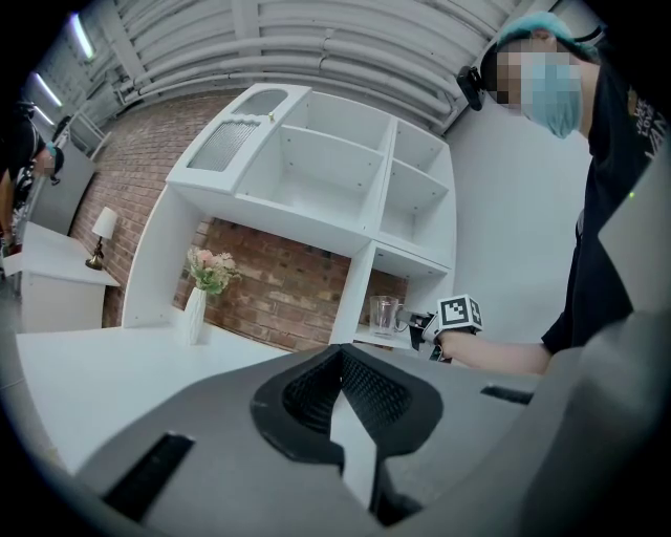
### From where the camera sits, does pixel column 460, row 303 lie nearer than pixel column 438, row 229? Answer yes or no.
Yes.

### How far is pixel column 198, row 233 from me, looking through this camera, in cm? Tell me briefly.
Around 62.7 cm.

### In this picture, how far from the camera is pixel column 328, row 301, in cm? Tell me briefly.
Close to 67.7 cm.

### Is pixel column 242, row 164 less than 60 cm from the camera? Answer yes or no.
Yes.

### Depth of pixel column 441, row 305 from the viewer, in cm? Tell me briefly.
About 29.3 cm from the camera.

### How far away from the viewer does pixel column 299, row 192 sit, in cm? Tell me briefly.
The depth is 66.0 cm.

### Give me the direct distance from pixel column 198, row 233 to pixel column 328, row 301. (in cm) Tell me briefly.
It's about 72.3 cm.

